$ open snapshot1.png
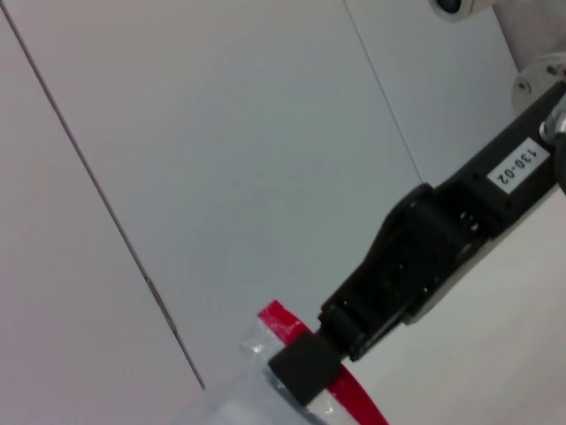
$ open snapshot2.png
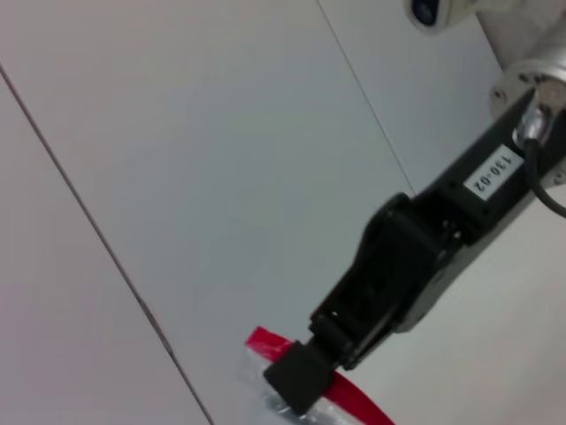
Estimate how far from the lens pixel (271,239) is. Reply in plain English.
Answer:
The distance between the lens and pixel (271,239) is 50.9 centimeters.
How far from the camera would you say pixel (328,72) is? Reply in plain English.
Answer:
The estimated depth of pixel (328,72) from the camera is 61.5 centimeters.
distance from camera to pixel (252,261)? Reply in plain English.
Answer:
In camera coordinates, pixel (252,261) has a depth of 48.8 centimeters.
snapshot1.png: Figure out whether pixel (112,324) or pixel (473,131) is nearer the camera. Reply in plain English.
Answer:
Looking at pixel (473,131) and pixel (112,324), what sits nearer the lens is pixel (112,324).
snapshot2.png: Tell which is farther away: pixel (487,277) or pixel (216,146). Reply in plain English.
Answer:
Between pixel (487,277) and pixel (216,146), the greater distance from the camera belongs to pixel (487,277).
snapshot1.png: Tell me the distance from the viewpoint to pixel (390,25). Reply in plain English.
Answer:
Relative to the camera, pixel (390,25) sits at a depth of 68.4 centimeters.
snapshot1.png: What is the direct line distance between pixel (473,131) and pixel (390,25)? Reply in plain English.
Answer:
Between pixel (473,131) and pixel (390,25), the distance is 22.2 centimeters.
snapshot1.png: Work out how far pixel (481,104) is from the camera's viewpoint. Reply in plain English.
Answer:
Relative to the camera, pixel (481,104) sits at a depth of 83.0 centimeters.
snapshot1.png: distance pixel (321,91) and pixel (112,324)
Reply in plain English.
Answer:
The distance from pixel (321,91) to pixel (112,324) is 32.9 centimeters.
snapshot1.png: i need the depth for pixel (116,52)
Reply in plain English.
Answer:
The estimated depth of pixel (116,52) from the camera is 41.5 centimeters.
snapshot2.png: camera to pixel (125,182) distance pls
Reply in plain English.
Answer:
The camera is separated from pixel (125,182) by 41.7 centimeters.
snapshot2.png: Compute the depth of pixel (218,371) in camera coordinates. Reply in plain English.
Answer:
Pixel (218,371) sits 44.4 centimeters from the camera.
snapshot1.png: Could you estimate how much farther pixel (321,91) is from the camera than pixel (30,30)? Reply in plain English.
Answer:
The depth of pixel (321,91) exceeds that of pixel (30,30) by 20.3 centimeters.
